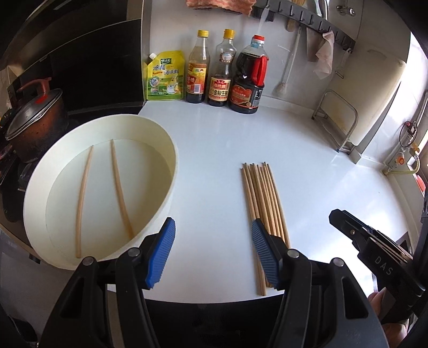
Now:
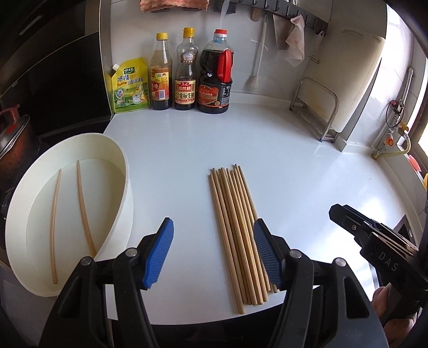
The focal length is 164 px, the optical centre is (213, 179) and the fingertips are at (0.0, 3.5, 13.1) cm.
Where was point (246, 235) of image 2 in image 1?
[273, 224]
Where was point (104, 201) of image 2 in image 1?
[142, 180]
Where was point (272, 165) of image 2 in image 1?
[295, 167]
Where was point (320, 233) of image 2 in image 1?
[330, 235]
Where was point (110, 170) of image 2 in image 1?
[148, 152]
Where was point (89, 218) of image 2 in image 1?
[125, 195]
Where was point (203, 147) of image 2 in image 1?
[235, 143]
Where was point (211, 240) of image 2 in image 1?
[240, 226]
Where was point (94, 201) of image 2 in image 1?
[131, 179]
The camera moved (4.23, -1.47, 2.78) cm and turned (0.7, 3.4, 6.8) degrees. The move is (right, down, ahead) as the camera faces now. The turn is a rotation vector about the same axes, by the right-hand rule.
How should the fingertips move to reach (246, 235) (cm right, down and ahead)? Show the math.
In image 1: (273, 224)
Lens distortion: too large to triangulate
Depth ≈ 22.6 cm
Right of the camera ≈ 4.8 cm
Down from the camera ≈ 8.1 cm
From the fingertips = (right, down, depth) - fingertips = (4.8, 8.1, 22.6) - (0.0, 3.5, 13.1) = (4.8, 4.6, 9.5) cm
Between the fingers? no
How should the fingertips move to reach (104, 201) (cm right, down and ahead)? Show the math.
In image 1: (142, 180)
Lens distortion: too large to triangulate
Depth ≈ 21.6 cm
Right of the camera ≈ -17.3 cm
Down from the camera ≈ 3.4 cm
From the fingertips = (right, down, depth) - fingertips = (-17.3, 3.4, 21.6) - (0.0, 3.5, 13.1) = (-17.3, -0.1, 8.5) cm
Between the fingers? no
